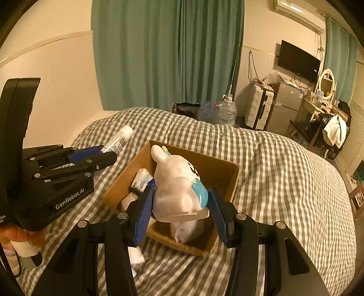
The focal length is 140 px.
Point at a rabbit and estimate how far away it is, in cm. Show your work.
Location: (175, 182)
Endpoints: (156, 183), (201, 182)
Size in the image = sqrt((201 - 156)**2 + (183 - 182)**2) = 45 px
Actual size ~ 3.5 cm
Depth = focal length * actual size / size in the image = 140 * 3.5 / 45 = 10.9 cm
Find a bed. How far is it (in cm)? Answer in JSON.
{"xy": [261, 159], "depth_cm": 34.6}
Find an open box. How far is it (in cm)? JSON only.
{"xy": [218, 166], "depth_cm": 30.0}
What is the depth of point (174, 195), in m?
0.094
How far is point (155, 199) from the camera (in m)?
0.098
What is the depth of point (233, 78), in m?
1.843
